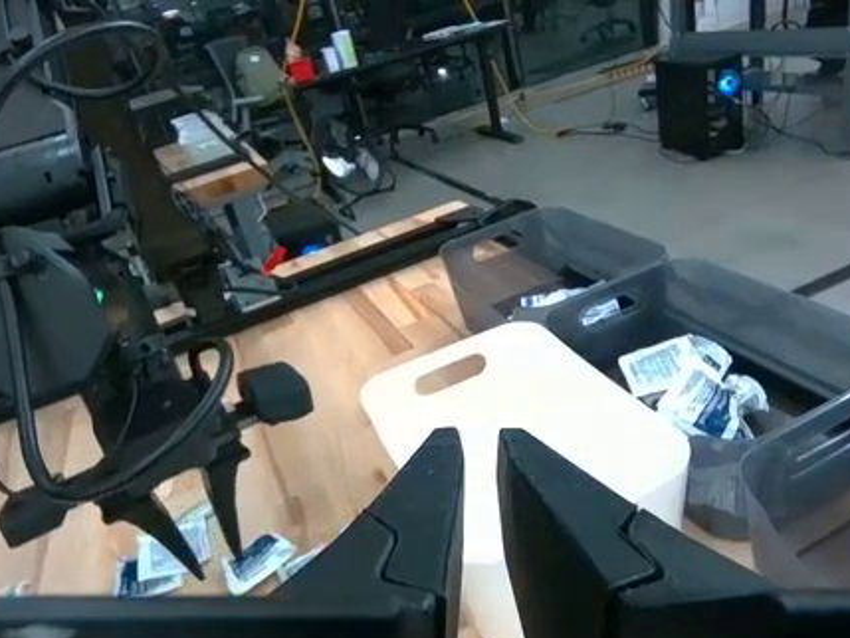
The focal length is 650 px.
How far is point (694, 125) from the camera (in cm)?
313.7
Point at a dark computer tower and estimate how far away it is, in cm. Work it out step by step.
Position in the image: (700, 78)
Opposite edges: (698, 55), (701, 158)
Apparent size = sqrt((701 - 698)**2 + (158 - 55)**2) = 103 px
True size ~ 47.0 cm
Distance = focal length * true size / apparent size = 650 * 47.0 / 103 = 296.6 cm
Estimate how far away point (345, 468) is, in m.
0.501
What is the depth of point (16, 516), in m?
0.341
